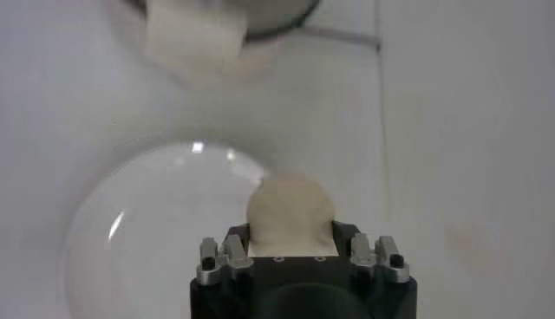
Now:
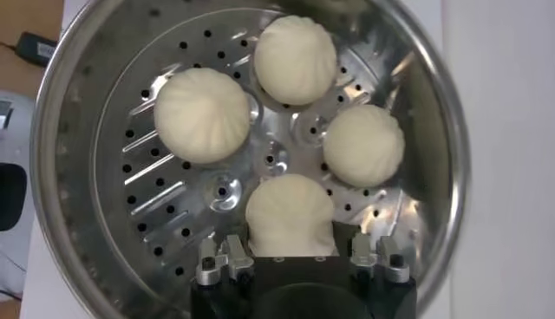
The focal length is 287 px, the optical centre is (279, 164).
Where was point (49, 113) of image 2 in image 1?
out of view
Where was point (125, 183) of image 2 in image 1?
out of view
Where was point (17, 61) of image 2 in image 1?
out of view
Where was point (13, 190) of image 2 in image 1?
out of view
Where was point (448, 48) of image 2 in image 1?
out of view
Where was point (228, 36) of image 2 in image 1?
out of view
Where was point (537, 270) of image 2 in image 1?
[437, 68]
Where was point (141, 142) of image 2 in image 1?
out of view
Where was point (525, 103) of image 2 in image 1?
out of view
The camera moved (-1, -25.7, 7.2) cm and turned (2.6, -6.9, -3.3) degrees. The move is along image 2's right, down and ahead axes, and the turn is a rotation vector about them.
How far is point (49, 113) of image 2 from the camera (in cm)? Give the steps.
In image 1: out of view, so can't triangulate
Depth by eye ≈ 15.9 cm
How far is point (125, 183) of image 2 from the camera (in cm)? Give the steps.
In image 1: out of view, so can't triangulate
Depth by eye ≈ 22.4 cm
